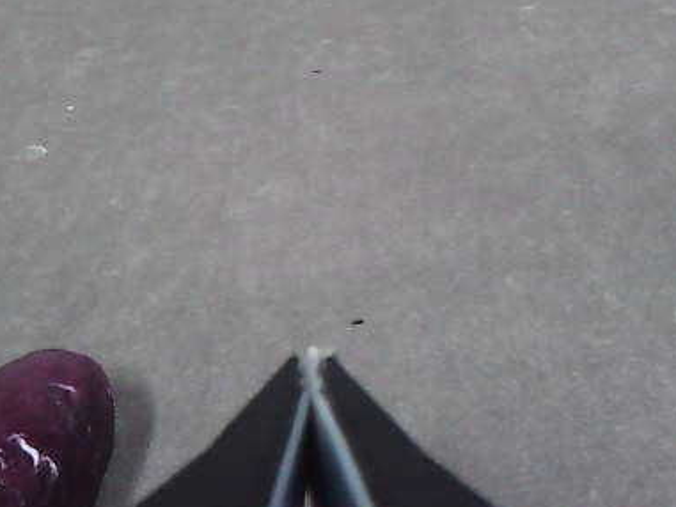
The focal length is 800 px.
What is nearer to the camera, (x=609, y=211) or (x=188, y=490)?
(x=188, y=490)

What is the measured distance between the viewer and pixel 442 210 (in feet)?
1.23

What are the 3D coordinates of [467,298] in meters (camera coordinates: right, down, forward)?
(0.052, 0.018, 0.325)

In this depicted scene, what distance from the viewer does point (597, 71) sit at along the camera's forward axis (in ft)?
1.61

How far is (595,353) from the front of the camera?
298 millimetres

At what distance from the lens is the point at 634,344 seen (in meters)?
0.30

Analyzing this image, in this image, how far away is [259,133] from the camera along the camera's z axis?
442 millimetres

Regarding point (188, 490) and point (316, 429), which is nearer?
point (188, 490)

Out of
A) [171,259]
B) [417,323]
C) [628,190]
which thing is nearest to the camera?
[417,323]

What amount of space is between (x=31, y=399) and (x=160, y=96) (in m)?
0.29

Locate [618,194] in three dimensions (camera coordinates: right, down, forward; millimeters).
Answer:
(133, -28, 383)

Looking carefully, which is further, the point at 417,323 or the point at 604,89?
the point at 604,89

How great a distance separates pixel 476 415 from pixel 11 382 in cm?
14.9

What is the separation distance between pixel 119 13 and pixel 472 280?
1.322 feet

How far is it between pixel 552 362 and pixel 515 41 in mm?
303

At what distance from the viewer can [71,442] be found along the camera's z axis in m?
0.23

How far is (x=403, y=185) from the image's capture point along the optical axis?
0.39 m

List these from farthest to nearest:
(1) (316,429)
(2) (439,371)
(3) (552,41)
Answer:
1. (3) (552,41)
2. (2) (439,371)
3. (1) (316,429)

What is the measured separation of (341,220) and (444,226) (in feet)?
0.15

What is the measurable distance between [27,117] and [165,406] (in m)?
0.26

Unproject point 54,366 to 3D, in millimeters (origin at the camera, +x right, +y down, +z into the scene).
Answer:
(-86, 34, 243)

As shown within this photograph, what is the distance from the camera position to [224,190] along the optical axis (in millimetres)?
395

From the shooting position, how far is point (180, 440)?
269 mm
